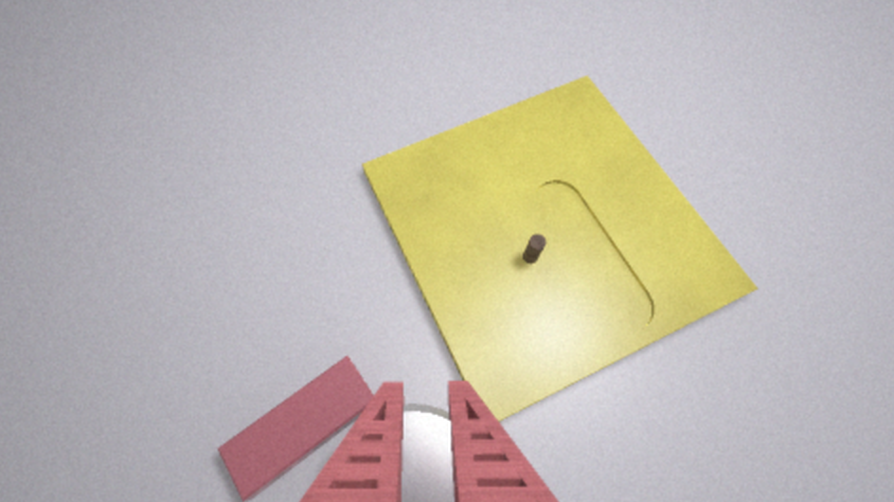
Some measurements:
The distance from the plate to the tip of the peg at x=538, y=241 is 2.4 centimetres.
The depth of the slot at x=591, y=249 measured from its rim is 0.4 centimetres.
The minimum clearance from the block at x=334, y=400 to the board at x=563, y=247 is 4.7 centimetres.
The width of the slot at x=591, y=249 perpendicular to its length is 3.1 centimetres.
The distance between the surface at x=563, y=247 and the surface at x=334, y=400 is 16.1 centimetres.
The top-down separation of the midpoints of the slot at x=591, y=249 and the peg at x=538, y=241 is 3.7 centimetres.
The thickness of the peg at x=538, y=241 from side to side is 0.9 centimetres.
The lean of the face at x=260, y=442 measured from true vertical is 90 degrees.
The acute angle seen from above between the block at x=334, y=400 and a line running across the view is 37 degrees.
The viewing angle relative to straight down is 22 degrees.
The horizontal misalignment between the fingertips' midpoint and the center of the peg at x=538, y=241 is 11.3 centimetres.
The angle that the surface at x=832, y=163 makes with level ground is 0 degrees.
